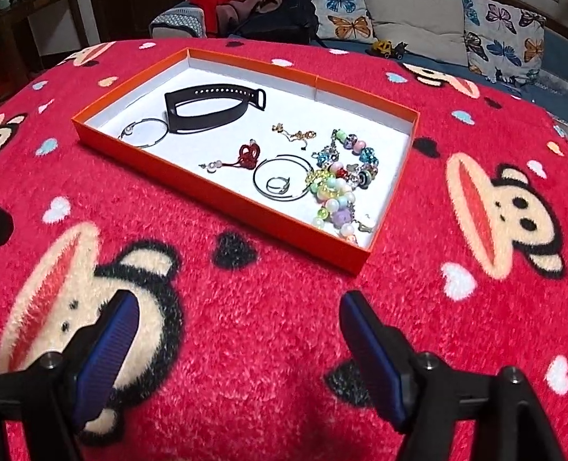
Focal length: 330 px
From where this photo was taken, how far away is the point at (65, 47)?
around 199.5 centimetres
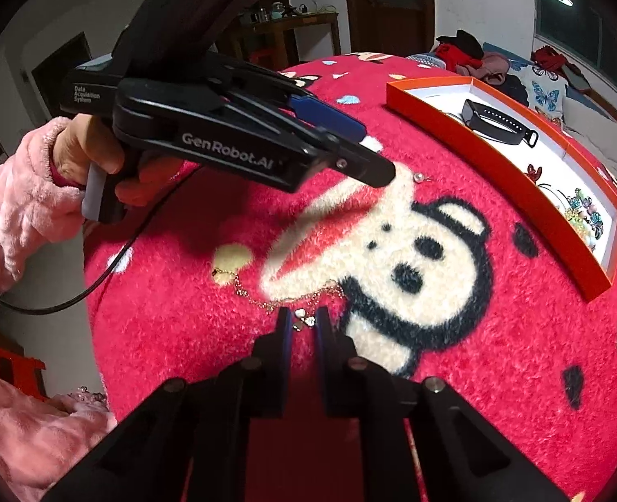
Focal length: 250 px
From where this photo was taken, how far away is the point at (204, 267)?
around 15.4 centimetres
